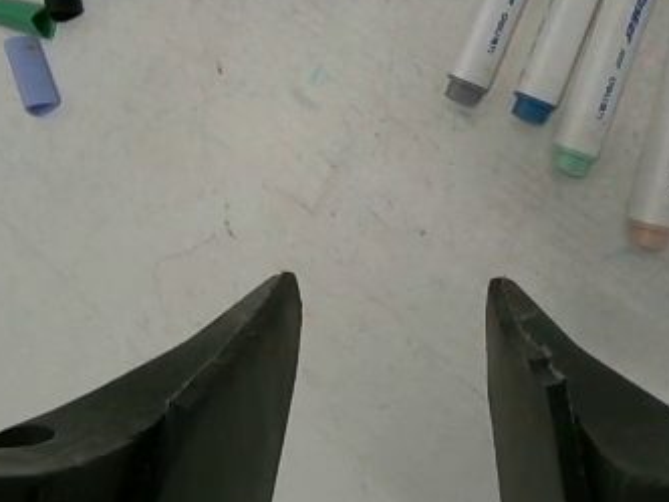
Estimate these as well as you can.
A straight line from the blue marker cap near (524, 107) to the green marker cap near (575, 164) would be 0.022 metres long.
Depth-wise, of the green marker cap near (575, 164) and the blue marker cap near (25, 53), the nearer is the green marker cap.
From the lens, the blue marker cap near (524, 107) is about 0.228 metres away.
